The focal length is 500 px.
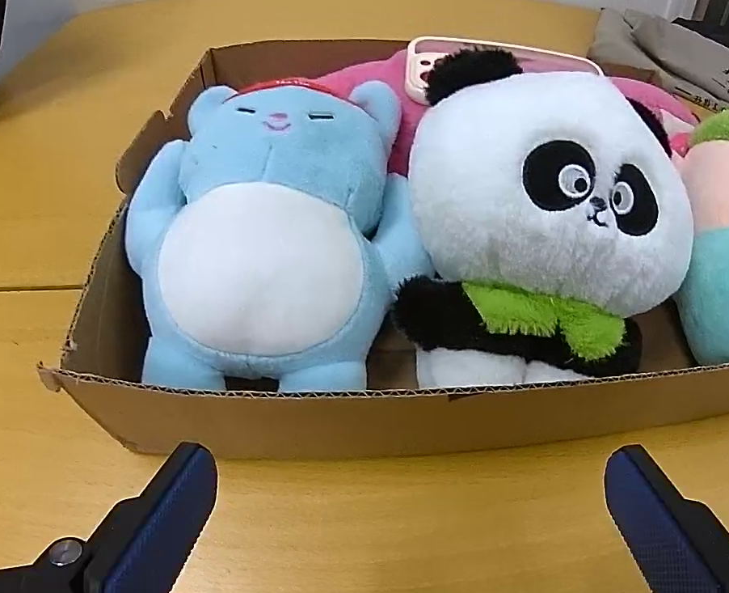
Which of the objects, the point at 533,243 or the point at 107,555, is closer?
the point at 107,555

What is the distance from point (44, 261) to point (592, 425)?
1.345 ft

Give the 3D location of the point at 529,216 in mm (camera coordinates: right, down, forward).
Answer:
(73, -36, 213)

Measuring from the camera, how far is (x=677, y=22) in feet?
2.334

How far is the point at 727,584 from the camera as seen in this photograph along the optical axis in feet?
0.184

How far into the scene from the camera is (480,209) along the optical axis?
22.0 centimetres

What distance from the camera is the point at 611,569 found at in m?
0.211

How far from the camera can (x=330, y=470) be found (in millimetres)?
251

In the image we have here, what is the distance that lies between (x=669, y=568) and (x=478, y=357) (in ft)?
0.565

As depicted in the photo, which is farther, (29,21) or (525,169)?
(29,21)

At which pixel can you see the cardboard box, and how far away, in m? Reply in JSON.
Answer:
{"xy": [418, 419], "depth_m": 0.212}

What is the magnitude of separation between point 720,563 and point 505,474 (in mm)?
195

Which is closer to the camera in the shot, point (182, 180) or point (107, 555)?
point (107, 555)

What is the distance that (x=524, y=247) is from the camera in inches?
8.58

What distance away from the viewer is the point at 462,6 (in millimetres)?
753

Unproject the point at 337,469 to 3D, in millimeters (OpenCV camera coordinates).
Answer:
(-15, 90, 252)

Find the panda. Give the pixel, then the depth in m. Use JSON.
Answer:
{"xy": [546, 200], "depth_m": 0.211}

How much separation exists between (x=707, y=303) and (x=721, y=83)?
0.568m

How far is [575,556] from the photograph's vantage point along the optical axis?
21.8 centimetres
